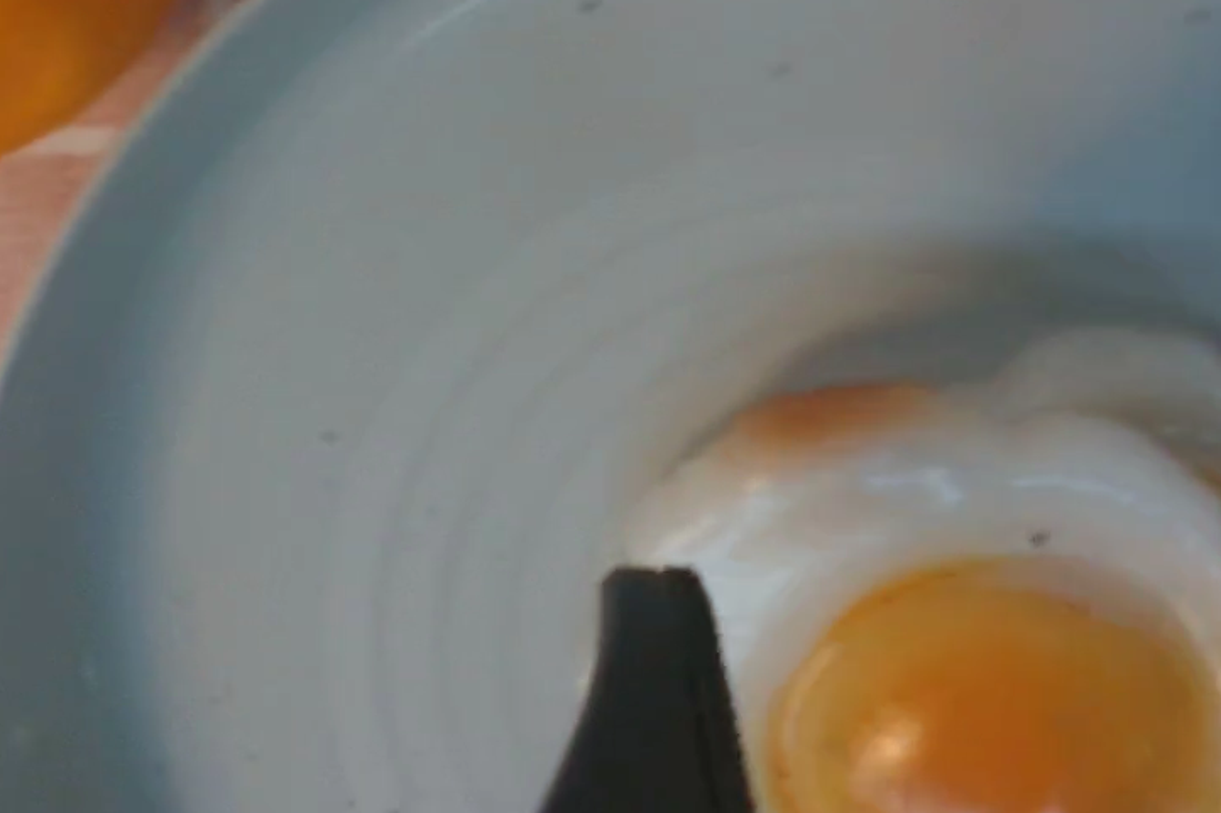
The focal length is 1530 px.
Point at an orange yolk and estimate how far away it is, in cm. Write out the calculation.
Pixel: (988, 724)
Opposite edges: (766, 728), (1208, 728)
Apparent size = 1208 - 766 = 442 px
Physical size ≈ 4.3 cm
Distance = focal length · physical size / apparent size = 1530 · 4.3 / 442 = 14.9 cm
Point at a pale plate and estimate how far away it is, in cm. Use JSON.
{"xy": [892, 53], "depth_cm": 15.4}
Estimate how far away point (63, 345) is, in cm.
15.3
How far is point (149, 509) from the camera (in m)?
0.167
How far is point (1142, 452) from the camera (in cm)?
15.4
